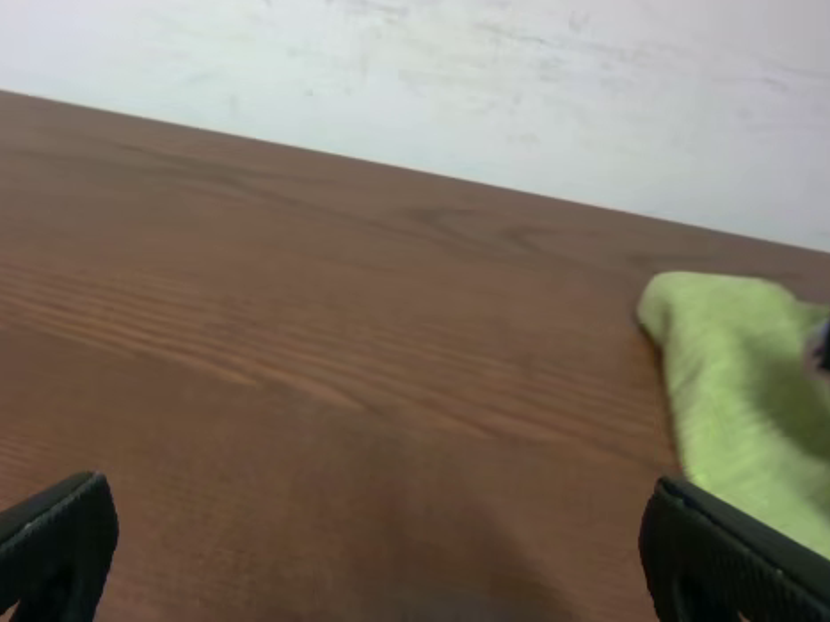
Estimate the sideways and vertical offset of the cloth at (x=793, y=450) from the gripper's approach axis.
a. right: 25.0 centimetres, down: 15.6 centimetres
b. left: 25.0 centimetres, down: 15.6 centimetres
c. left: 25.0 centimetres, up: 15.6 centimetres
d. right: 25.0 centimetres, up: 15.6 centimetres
a
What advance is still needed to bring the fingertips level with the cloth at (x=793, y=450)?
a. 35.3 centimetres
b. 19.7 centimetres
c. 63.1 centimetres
b
